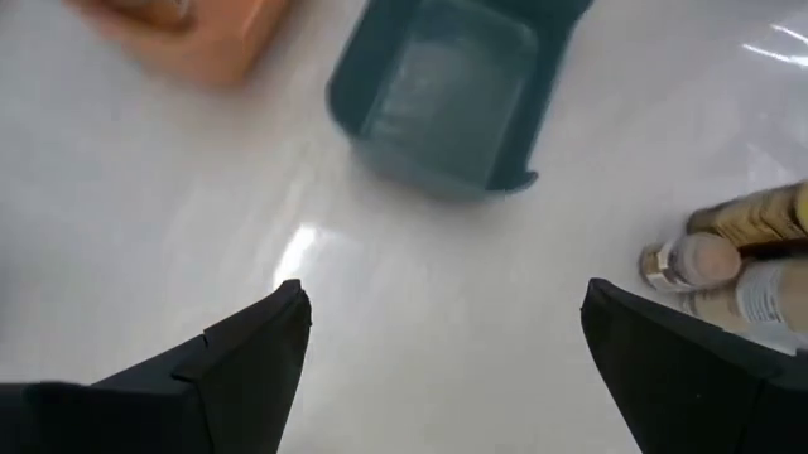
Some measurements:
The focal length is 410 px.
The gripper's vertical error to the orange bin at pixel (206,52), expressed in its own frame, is 7 cm up.
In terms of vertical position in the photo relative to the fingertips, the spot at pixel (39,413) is further down.
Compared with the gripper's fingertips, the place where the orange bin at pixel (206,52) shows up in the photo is higher.
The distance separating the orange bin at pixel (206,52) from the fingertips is 25 cm.
